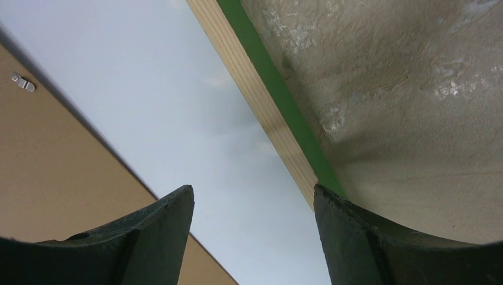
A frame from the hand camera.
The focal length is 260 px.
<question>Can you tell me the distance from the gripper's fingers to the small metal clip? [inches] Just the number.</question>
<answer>10.2</answer>
